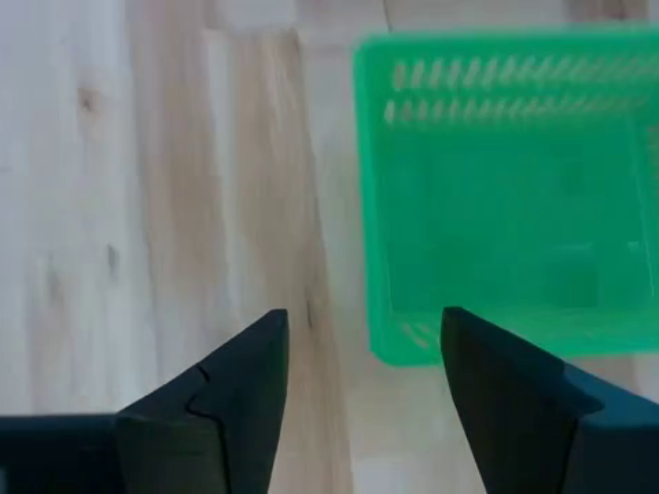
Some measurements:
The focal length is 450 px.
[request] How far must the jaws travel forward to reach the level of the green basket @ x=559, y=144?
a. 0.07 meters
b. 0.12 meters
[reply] b.
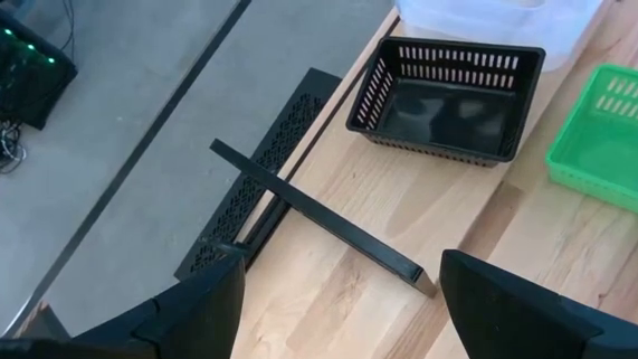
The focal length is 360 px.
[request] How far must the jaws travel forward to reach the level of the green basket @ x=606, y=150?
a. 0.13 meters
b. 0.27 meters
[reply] b.
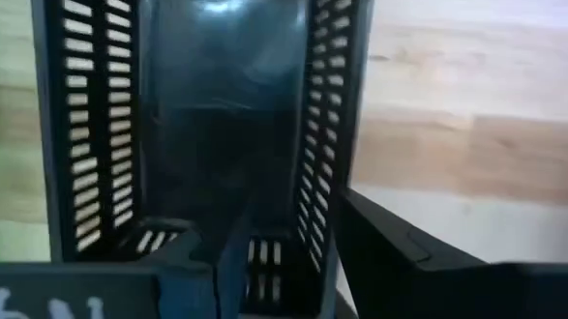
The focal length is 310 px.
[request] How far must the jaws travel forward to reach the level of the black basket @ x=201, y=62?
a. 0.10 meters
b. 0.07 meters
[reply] b.
